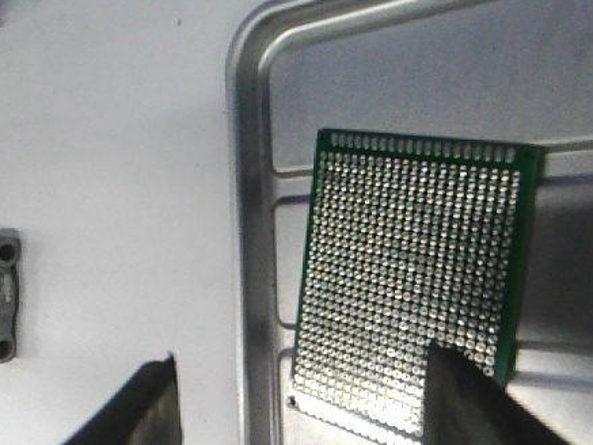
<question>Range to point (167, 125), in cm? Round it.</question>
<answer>23 centimetres</answer>
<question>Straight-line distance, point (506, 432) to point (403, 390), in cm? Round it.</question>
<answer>9 centimetres</answer>
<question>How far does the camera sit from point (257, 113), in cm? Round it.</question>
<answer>21 centimetres</answer>
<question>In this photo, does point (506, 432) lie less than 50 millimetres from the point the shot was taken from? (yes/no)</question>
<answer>no</answer>
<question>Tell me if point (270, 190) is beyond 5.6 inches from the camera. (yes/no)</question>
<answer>yes</answer>
